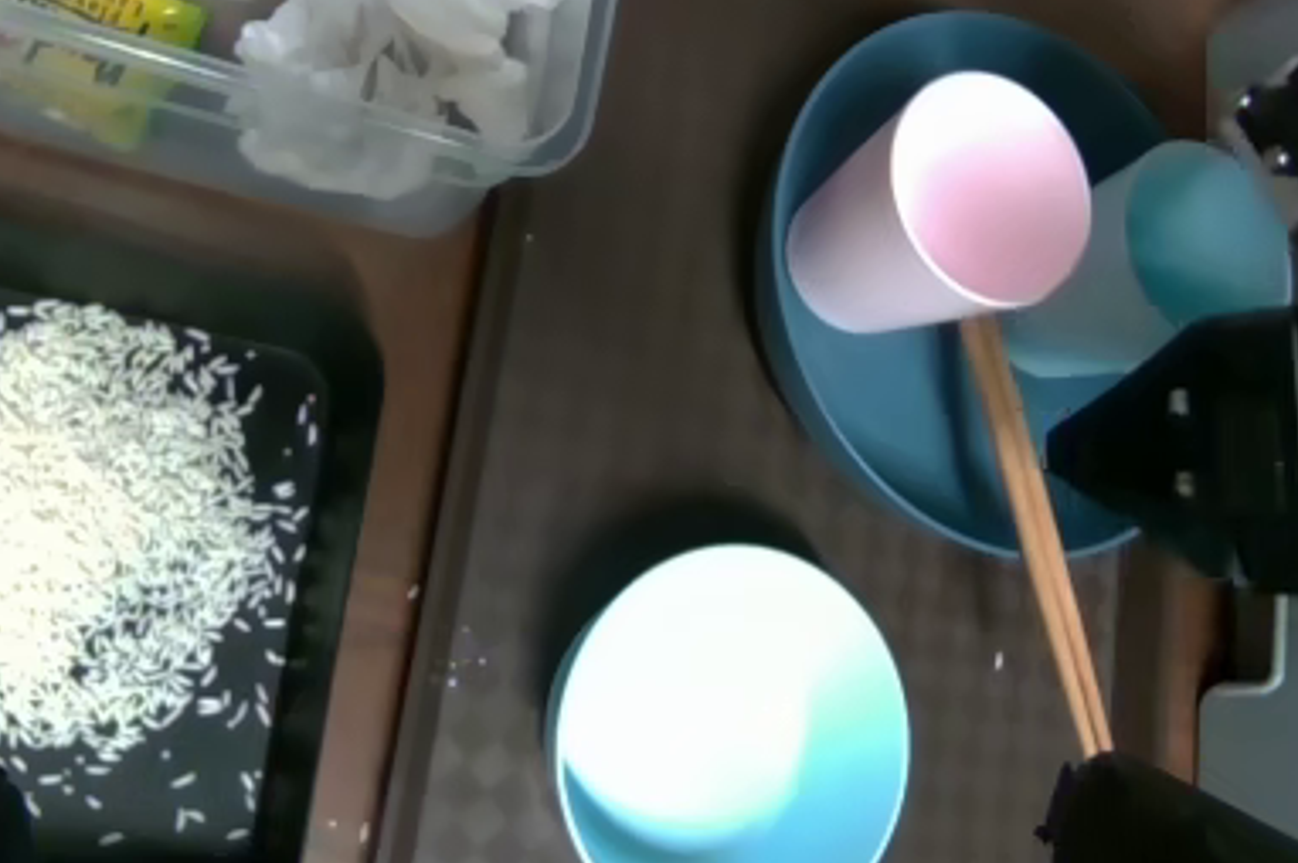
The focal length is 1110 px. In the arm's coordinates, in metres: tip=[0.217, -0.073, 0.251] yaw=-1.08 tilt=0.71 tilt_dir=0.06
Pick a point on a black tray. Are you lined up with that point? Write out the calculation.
Black tray: pixel (304, 664)
Where the gripper would land if lowered vertically: (241, 676)
Gap right in the image ≈ 0.018 m
Gap up in the image ≈ 0.003 m
Image right, in the arm's axes = (cos(yaw), sin(yaw)) = (cos(-1.08), sin(-1.08)) = (0.471, -0.882)
Image up, in the arm's axes = (-sin(yaw), cos(yaw)) = (0.882, 0.471)
Move = gap right * image right + gap up * image up = 0.018 * (0.471, -0.882) + 0.003 * (0.882, 0.471) = (0.011, -0.014) m
New position = tip + move = (0.217, -0.073) + (0.011, -0.014) = (0.228, -0.087) m
Length of the move = sqrt(0.011^2 + (-0.014)^2) = 0.018 m
Lined up (within 0.02 m)? 0.018 < 0.02, so yes
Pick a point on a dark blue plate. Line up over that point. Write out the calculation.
Dark blue plate: pixel (885, 426)
Where the gripper would land if lowered vertically: (241, 676)
Gap right in the image ≈ 0.230 m
Gap up in the image ≈ 0.091 m
Image right, in the arm's axes = (cos(yaw), sin(yaw)) = (cos(-1.08), sin(-1.08)) = (0.471, -0.882)
Image up, in the arm's axes = (-sin(yaw), cos(yaw)) = (0.882, 0.471)
Move = gap right * image right + gap up * image up = 0.230 * (0.471, -0.882) + 0.091 * (0.882, 0.471) = (0.189, -0.160) m
New position = tip + move = (0.217, -0.073) + (0.189, -0.160) = (0.406, -0.233) m
Length of the move = sqrt(0.189^2 + (-0.160)^2) = 0.248 m
Lined up before moving (within 0.02 m)? 0.248 >= 0.02, so no
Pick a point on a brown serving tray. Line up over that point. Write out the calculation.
Brown serving tray: pixel (626, 222)
Where the gripper would land if lowered vertically: (241, 676)
Gap right in the image ≈ 0.125 m
Gap up in the image ≈ 0.160 m
Image right, in the arm's axes = (cos(yaw), sin(yaw)) = (cos(-1.08), sin(-1.08)) = (0.471, -0.882)
Image up, in the arm's axes = (-sin(yaw), cos(yaw)) = (0.882, 0.471)
Move = gap right * image right + gap up * image up = 0.125 * (0.471, -0.882) + 0.160 * (0.882, 0.471) = (0.200, -0.035) m
New position = tip + move = (0.217, -0.073) + (0.200, -0.035) = (0.417, -0.108) m
Length of the move = sqrt(0.200^2 + (-0.035)^2) = 0.203 m
Lined up before moving (within 0.02 m)? 0.203 >= 0.02, so no
